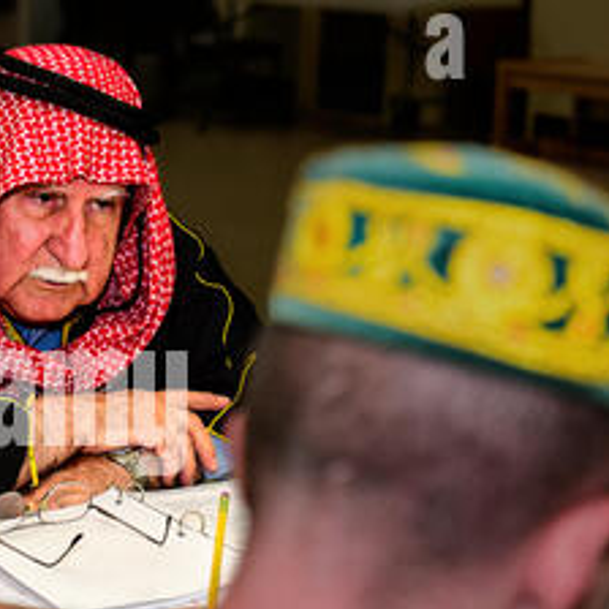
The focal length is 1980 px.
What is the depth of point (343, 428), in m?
1.027
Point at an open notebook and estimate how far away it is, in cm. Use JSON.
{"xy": [88, 564], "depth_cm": 161.0}
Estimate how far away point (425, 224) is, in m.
1.033
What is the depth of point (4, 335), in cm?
200.6
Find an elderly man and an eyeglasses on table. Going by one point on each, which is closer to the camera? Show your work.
Elderly man: pixel (63, 303), depth ≈ 198.9 cm
Eyeglasses on table: pixel (72, 512), depth ≈ 171.5 cm
Compare the depths: 171.5 < 198.9
Closer to the camera: eyeglasses on table
